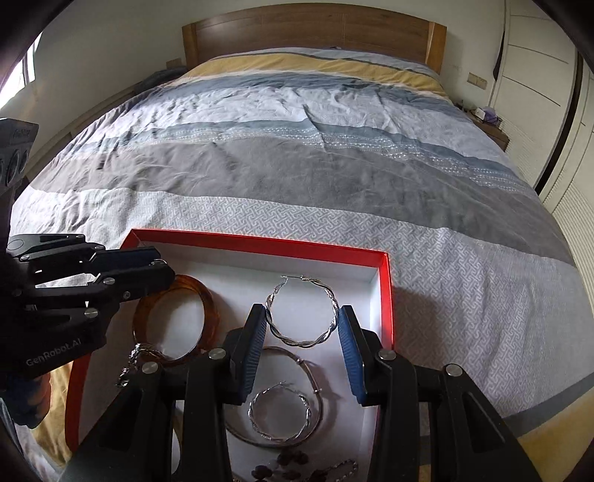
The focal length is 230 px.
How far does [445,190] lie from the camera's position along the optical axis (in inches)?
9.55

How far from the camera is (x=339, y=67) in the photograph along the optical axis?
835 mm

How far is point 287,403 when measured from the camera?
0.391 feet

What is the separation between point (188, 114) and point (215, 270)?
539 mm

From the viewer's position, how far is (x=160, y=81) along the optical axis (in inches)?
44.39

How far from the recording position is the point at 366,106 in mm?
466

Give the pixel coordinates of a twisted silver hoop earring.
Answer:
[303, 313]

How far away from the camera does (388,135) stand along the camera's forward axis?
1.136ft

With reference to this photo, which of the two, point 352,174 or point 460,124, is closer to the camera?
point 352,174

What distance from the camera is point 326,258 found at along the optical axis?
15.1 centimetres

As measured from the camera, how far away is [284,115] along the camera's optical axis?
1.330 ft

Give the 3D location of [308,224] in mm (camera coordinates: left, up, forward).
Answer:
(-5, 25, 199)

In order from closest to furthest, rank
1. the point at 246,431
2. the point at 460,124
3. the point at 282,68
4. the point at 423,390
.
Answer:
the point at 423,390, the point at 246,431, the point at 460,124, the point at 282,68

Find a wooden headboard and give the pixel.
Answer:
(307,29)

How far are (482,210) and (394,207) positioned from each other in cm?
13.8

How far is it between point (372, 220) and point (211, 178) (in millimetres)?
194

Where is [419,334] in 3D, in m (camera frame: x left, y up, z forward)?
(-0.083, -0.058, 0.141)

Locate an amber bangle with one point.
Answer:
(174, 322)

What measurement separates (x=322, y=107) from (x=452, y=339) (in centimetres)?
50.0

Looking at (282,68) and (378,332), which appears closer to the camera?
(378,332)

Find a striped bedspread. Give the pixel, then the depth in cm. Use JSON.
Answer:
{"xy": [297, 167], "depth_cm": 26.4}

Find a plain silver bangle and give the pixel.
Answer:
(320,410)
